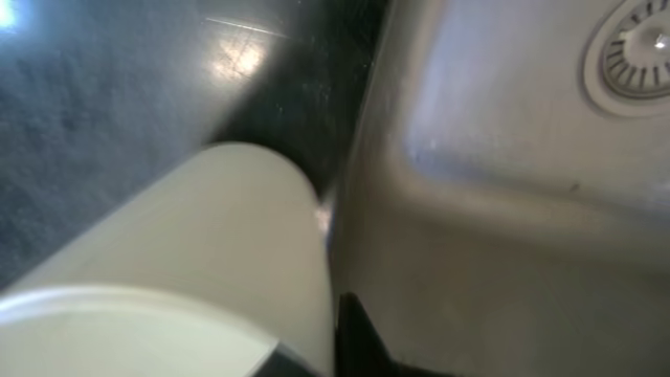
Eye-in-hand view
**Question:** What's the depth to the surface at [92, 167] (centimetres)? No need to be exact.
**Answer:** About 15 centimetres.

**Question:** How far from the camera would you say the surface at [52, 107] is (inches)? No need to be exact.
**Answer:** Maybe 5 inches.

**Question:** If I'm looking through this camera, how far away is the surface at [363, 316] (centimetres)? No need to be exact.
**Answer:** Its depth is about 8 centimetres.

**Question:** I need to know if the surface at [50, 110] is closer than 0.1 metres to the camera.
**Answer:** no

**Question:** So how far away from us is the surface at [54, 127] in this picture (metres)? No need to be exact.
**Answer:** It's roughly 0.14 metres from the lens.

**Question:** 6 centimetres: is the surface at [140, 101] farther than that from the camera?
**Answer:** yes

